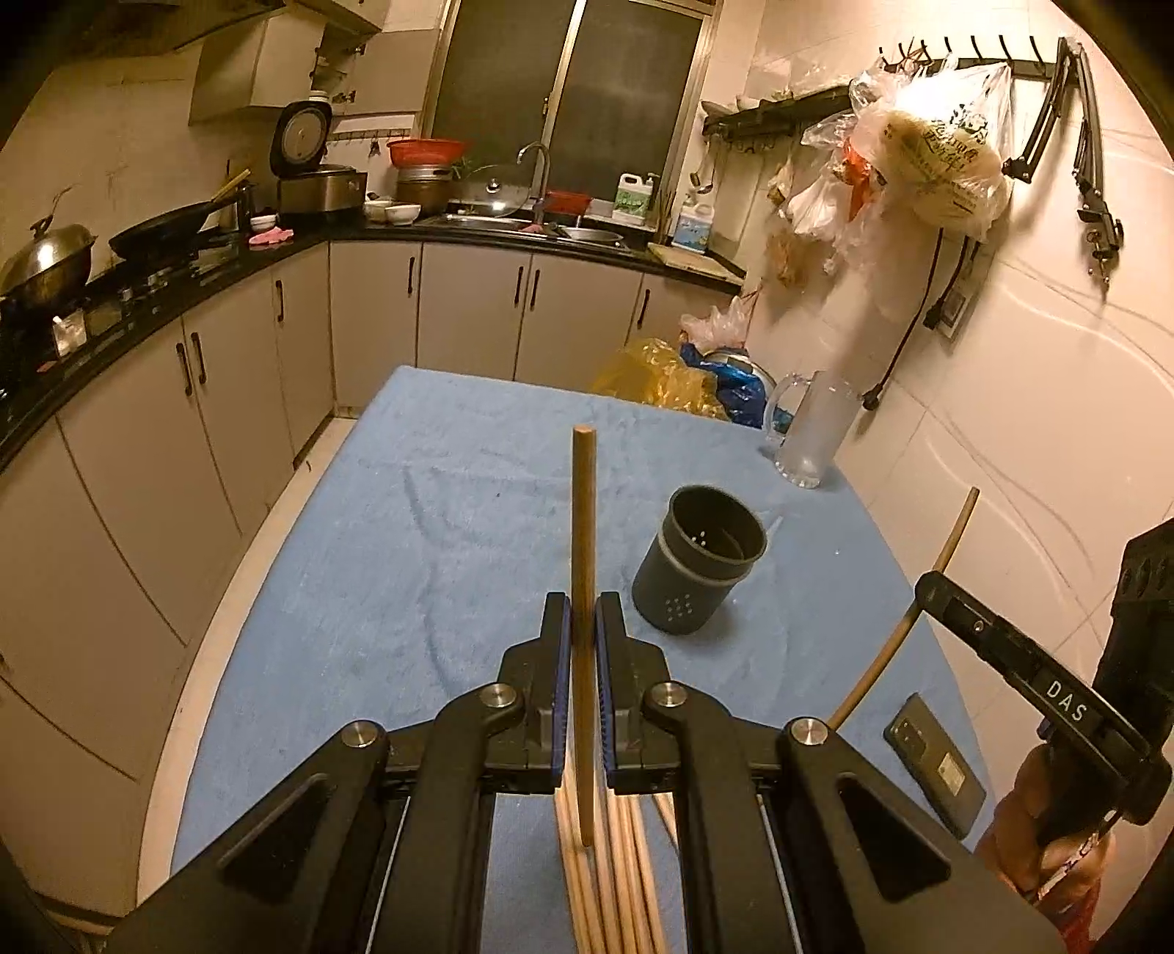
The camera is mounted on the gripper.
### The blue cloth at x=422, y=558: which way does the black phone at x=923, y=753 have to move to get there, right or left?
Left.

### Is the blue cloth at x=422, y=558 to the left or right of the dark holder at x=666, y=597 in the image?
Left.

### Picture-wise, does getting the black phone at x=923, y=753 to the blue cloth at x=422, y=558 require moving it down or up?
Up.

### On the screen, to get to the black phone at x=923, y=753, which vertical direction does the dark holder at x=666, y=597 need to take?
Down.

